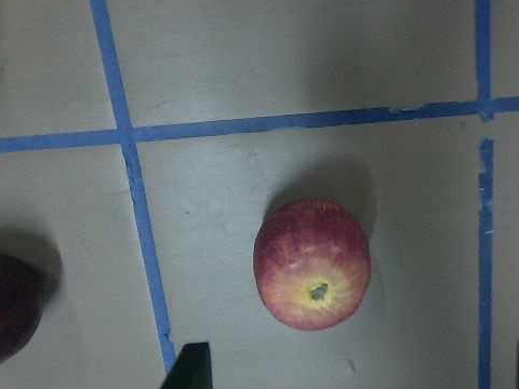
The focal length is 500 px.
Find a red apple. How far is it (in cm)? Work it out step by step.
Location: (313, 271)
Edges: (302, 200), (321, 329)
Size in pixels = sqrt((321 - 302)**2 + (329 - 200)**2) = 130 px
Physical size ~ 7.9 cm
Distance from the camera = focal length * physical size / size in pixels = 500 * 7.9 / 130 = 30.4 cm
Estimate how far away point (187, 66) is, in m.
0.321
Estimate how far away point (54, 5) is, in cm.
30.9
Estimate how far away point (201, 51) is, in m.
0.318
